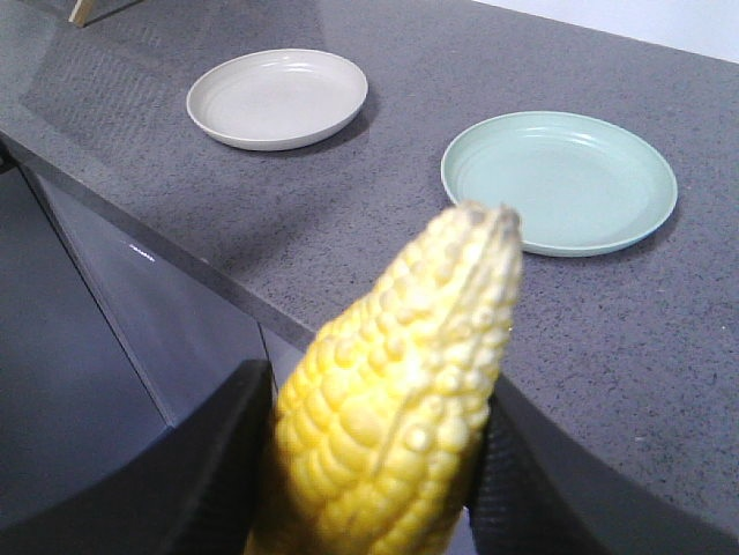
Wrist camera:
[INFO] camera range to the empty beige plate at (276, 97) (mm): 667
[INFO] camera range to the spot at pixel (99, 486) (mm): 72
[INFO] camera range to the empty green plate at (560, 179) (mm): 513
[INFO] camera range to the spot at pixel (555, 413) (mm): 367
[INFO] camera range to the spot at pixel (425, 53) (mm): 728
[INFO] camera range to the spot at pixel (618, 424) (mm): 360
